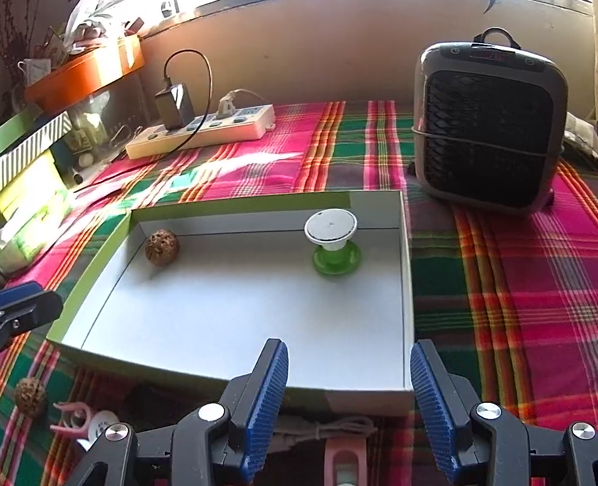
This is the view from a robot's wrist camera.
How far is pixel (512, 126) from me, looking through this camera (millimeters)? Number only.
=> 182
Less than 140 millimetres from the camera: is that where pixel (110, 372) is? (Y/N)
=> N.
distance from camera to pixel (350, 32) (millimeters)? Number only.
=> 475
